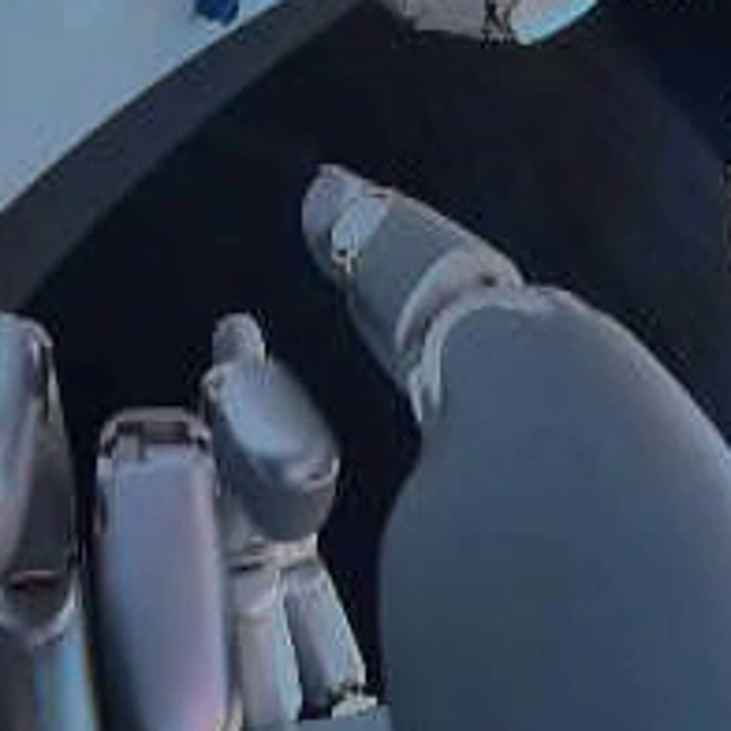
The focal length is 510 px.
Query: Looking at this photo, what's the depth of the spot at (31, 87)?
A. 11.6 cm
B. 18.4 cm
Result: B
